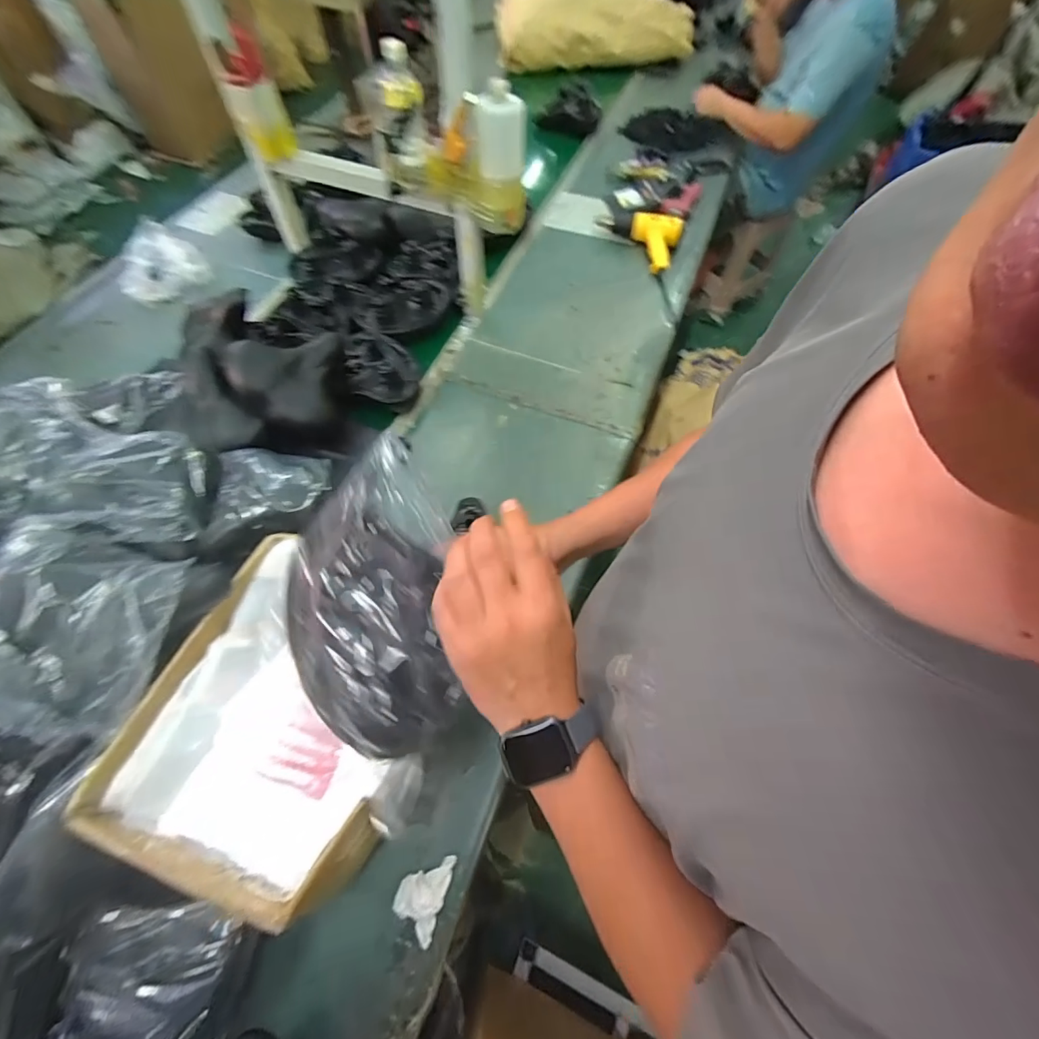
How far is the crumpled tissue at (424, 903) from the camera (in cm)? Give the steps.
Opposite edges: (452, 854), (421, 949)
Actual span across the line of sight ≈ 14.7 cm
Apparent span = √((452 − 421)² + (949 − 854)²) = 100 px
Focal length ≈ 460 px
Distance = focal length × actual span / apparent span = 460 × 14.7 / 100 = 67.6 cm
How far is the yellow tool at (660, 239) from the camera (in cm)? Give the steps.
Opposite edges: (656, 213), (656, 274)
Actual span across the line of sight ≈ 19.2 cm
Apparent span = 274 − 213 = 61 px
Distance = focal length × actual span / apparent span = 460 × 19.2 / 61 = 144.8 cm
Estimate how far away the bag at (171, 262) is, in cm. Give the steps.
Opposite edges: (131, 235), (206, 284)
Actual span across the line of sight ≈ 25.5 cm
Apparent span = √((206 − 131)² + (284 − 235)²) = 90 px
Distance = focal length × actual span / apparent span = 460 × 25.5 / 90 = 130.3 cm
